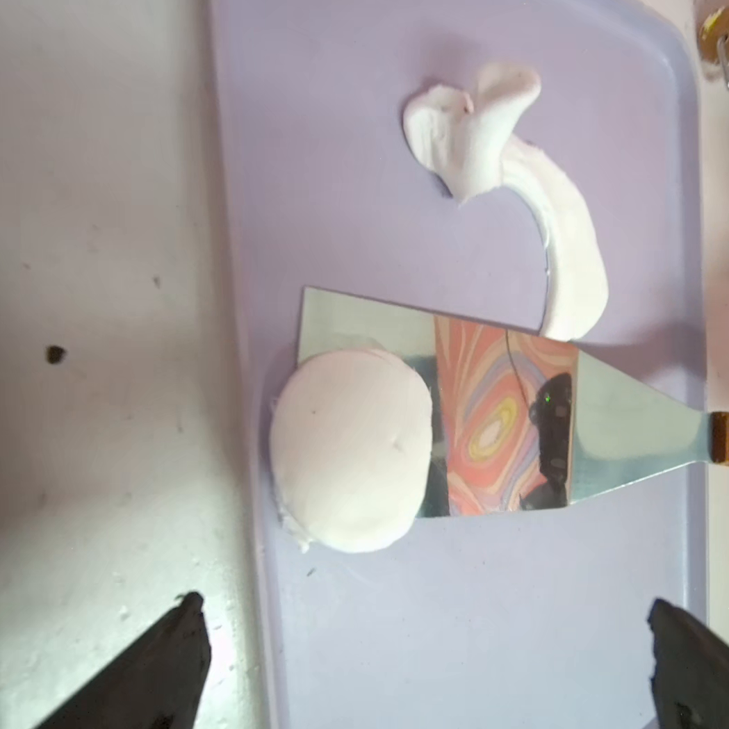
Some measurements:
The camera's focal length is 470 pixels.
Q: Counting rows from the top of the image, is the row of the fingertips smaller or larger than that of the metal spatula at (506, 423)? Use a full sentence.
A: The row number is larger for the fingertips.
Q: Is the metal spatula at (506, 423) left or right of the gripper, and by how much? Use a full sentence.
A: The lateral move that lines the hand up with the metal spatula at (506, 423) is 3.6 centimeters to the right.
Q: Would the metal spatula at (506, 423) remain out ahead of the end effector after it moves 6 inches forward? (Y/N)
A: N
